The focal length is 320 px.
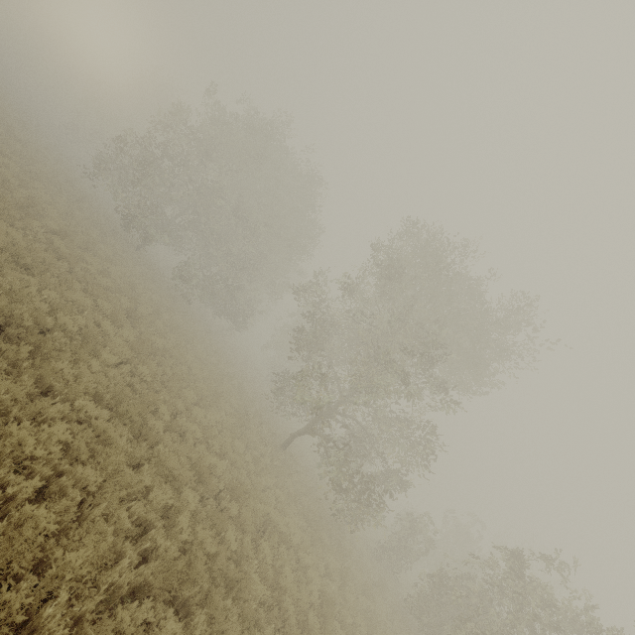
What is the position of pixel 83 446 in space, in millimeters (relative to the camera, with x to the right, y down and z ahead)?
(-4232, 2345, 5750)

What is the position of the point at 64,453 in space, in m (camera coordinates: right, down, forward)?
(-4.55, 2.46, 5.73)

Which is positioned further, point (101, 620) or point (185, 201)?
point (185, 201)

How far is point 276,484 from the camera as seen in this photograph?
46.6 ft

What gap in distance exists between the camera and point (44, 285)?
9109mm

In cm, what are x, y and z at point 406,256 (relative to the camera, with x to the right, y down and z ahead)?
(487, -335, 1741)

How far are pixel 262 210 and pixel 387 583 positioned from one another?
2736 cm

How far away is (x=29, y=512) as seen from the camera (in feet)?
13.9

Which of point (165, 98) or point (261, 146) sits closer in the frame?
point (261, 146)

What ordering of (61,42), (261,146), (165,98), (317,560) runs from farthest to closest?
(61,42) → (165,98) → (261,146) → (317,560)

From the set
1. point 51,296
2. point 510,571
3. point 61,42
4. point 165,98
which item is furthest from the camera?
point 61,42

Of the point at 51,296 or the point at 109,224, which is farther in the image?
the point at 109,224

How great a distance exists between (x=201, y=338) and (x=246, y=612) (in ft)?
62.8

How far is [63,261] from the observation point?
11828 millimetres

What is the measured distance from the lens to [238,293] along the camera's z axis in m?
29.4

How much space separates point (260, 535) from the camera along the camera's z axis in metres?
9.39

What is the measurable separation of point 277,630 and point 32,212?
16.7 m

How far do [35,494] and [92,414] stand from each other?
8.09ft

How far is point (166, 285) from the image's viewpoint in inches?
1108

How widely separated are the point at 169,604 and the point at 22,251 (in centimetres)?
1030

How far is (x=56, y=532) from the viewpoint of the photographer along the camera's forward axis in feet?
13.9
